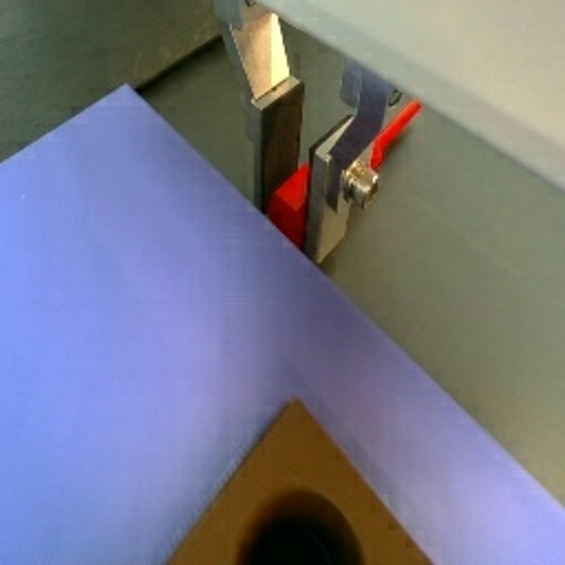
Q1. Please report the distance between the lens and point <212, 177>. Use centimeters. No need to be exact. Digits only.
A1. 10

Q2. camera to point <16, 418> distance pls
Use centimeters. No need to be exact. Digits only.
A2. 7

Q3. Roughly how far is point <142, 360> from point <217, 58> in the actual scene? Use centimeters. No need to be exact. Digits only.
A3. 20

Q4. Please determine whether point <142, 360> is closer to the camera than point <312, 206>. Return a boolean.
A4. True

Q5. between point <301, 179> and point <217, 58> which is further from camera
A5. point <217, 58>

Q6. Give the depth of point <468, 195> relative to the camera. Use centimeters. No need to be exact. Digits only.
A6. 17

